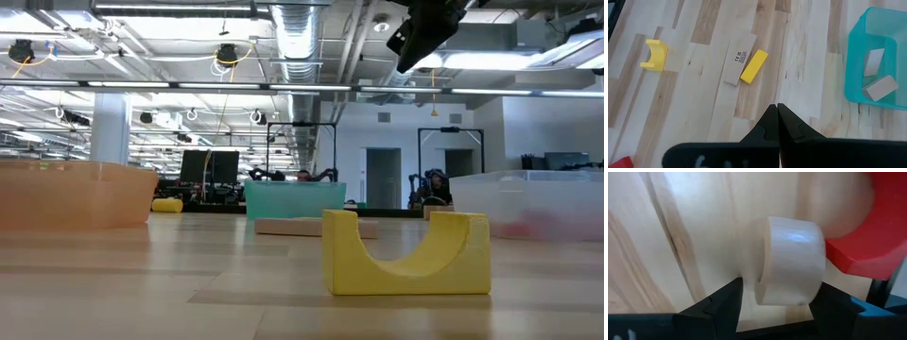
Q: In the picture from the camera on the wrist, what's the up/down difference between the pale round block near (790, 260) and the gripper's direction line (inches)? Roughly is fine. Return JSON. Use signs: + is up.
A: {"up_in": 1}
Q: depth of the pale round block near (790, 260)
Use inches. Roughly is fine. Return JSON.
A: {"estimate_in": 3}
